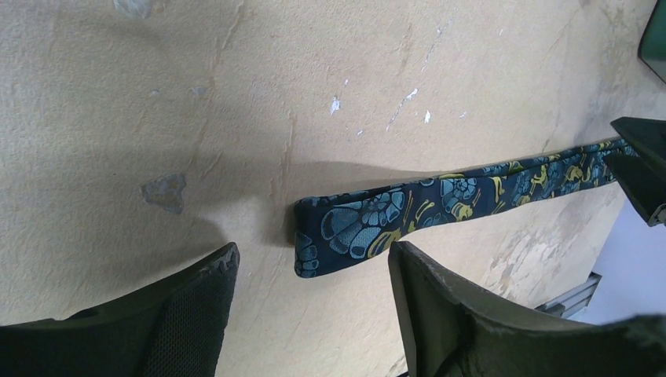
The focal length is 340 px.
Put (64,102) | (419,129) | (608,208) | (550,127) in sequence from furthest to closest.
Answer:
(608,208)
(550,127)
(419,129)
(64,102)

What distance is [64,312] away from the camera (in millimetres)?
125

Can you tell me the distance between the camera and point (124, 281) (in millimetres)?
134

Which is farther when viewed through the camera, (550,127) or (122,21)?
(550,127)

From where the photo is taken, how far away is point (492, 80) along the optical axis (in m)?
0.234

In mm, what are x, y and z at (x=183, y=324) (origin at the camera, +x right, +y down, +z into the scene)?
(-43, 37, 92)

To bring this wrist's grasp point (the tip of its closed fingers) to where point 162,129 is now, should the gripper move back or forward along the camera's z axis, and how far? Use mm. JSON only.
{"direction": "back", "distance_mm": 25}

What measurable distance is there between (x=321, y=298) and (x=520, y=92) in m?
0.216

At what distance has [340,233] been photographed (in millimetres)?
178

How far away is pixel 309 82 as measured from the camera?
0.497 ft

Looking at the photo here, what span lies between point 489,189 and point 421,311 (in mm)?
178

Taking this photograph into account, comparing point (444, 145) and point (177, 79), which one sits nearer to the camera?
point (177, 79)

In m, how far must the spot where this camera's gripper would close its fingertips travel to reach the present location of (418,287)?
0.048

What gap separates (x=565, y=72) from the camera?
0.297 metres

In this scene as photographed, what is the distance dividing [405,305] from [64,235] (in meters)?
0.127

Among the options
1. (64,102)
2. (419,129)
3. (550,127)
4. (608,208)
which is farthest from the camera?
(608,208)

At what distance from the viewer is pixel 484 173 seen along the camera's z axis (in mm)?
260

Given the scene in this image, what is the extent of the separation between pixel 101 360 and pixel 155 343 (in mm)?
19

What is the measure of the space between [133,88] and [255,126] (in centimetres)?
4.7

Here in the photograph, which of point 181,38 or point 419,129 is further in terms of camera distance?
point 419,129

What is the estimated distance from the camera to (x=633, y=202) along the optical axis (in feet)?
1.161

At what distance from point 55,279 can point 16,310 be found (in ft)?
0.048

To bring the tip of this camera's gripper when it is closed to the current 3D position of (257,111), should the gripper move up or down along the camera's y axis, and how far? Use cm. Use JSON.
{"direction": "up", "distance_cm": 5.9}

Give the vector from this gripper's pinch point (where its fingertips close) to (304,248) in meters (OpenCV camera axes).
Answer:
(-0.009, 0.003, 0.020)

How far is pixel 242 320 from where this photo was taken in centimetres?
17.7

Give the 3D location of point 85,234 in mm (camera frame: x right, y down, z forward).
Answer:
(-91, 15, 120)

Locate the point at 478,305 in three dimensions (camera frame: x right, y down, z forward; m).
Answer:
(0.033, 0.027, 0.080)
